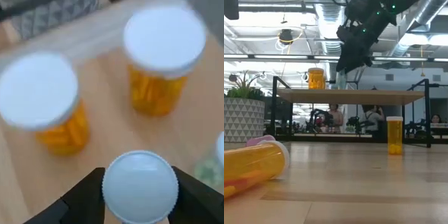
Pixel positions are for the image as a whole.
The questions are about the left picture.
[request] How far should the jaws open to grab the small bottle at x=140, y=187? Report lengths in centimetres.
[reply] 2.6 cm
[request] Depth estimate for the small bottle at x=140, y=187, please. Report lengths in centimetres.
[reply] 8.5 cm
